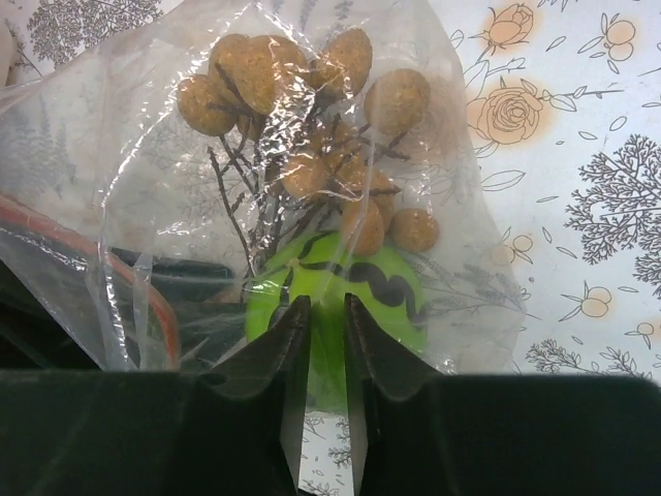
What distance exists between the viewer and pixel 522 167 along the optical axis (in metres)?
0.191

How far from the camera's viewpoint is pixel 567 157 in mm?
184

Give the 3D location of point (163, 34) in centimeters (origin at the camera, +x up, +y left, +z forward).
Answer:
(13.3, 10.2, 24.5)

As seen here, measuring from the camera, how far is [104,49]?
0.262 meters

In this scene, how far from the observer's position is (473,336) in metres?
0.207

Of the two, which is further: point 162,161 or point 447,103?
point 162,161

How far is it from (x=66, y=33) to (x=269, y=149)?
0.683ft

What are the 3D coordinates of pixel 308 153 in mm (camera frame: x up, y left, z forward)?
(43, 10, 175)

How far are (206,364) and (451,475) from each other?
0.620 ft

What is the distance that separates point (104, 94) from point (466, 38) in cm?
23.1

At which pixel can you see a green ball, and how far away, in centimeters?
[382, 289], 16.2 centimeters

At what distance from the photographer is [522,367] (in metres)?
0.204

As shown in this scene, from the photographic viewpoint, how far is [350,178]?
0.174 m

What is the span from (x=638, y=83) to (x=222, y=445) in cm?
21.3

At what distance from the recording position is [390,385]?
7.1 centimetres

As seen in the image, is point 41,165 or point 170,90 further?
point 41,165

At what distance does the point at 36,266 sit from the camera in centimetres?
18.9

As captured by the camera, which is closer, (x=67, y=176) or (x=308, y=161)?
(x=308, y=161)
